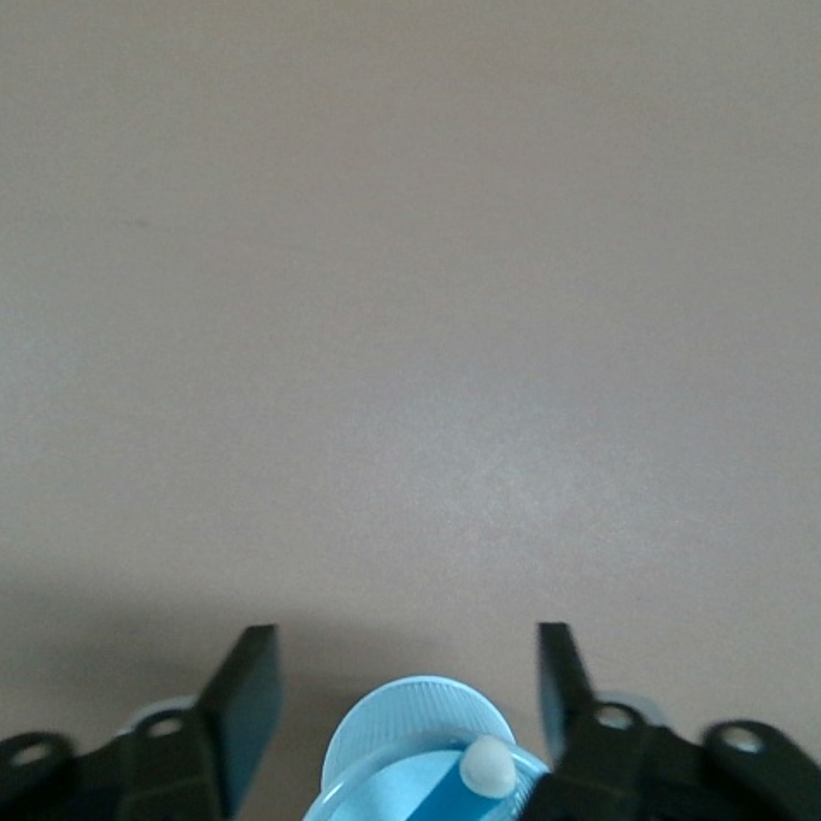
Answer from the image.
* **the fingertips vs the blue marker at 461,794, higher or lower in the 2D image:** Higher.
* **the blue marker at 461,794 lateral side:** Right.
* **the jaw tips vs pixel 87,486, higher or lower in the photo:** Lower.
